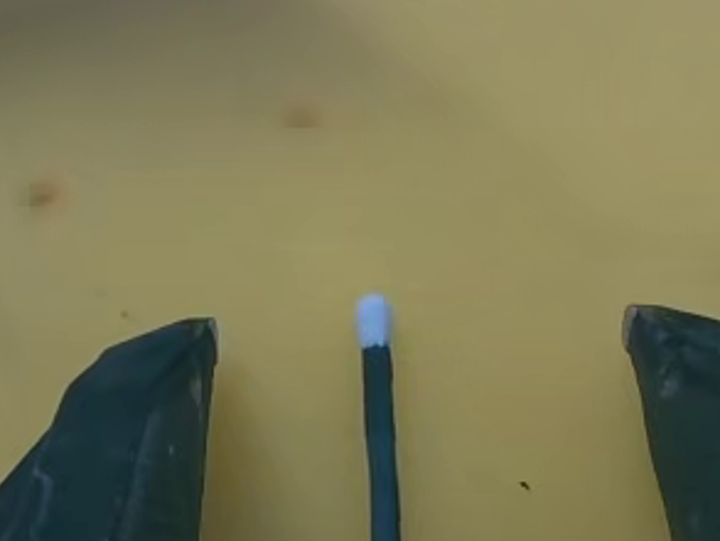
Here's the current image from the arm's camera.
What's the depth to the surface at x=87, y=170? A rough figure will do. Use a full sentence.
The estimated depth of the surface at x=87, y=170 from the camera is 13cm.
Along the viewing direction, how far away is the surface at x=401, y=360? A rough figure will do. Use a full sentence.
The range from the camera to the surface at x=401, y=360 is 11cm.
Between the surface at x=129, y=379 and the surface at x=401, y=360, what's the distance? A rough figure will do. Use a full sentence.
In the real scene, the surface at x=129, y=379 and the surface at x=401, y=360 are separated by 4cm, point to point.
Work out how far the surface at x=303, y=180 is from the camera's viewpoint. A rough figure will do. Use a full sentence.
The camera sees the surface at x=303, y=180 at a depth of 13cm.
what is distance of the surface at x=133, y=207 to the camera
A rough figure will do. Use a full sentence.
The surface at x=133, y=207 sits 12cm from the camera.
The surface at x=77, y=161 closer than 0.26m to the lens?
Yes
